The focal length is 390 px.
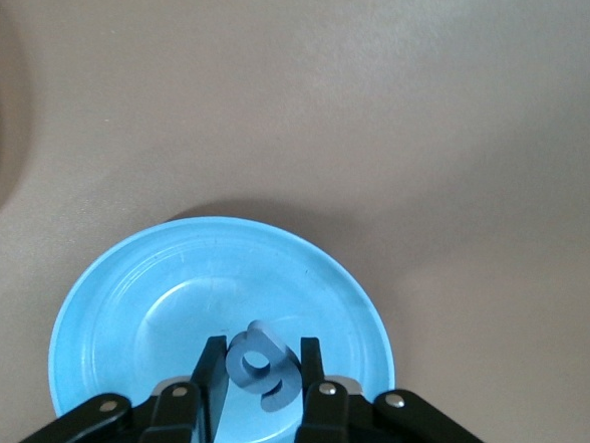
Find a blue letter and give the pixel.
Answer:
[264, 366]

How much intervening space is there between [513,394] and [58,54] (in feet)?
1.12

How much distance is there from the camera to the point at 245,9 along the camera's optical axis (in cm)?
20.6

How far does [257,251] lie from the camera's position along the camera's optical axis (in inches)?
8.51

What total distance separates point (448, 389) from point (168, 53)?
0.866 ft

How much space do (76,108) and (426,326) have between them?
245 mm

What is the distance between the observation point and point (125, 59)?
0.21 m

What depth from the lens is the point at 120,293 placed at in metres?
0.22

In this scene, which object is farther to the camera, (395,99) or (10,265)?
(10,265)

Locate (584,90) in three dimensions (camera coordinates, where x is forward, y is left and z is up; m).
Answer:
(0.213, -0.159, 0.072)

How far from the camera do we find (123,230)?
231 mm

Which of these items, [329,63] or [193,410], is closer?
[193,410]

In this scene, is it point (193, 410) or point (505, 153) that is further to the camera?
point (505, 153)

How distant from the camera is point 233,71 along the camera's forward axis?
213 mm

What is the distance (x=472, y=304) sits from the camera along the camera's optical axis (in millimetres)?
238

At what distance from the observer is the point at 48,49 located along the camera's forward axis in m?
0.21

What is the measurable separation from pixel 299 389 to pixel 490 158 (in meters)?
0.16

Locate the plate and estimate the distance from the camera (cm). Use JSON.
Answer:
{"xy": [166, 306], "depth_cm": 22.9}

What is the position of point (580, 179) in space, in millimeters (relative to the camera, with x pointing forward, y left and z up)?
(222, -163, 24)
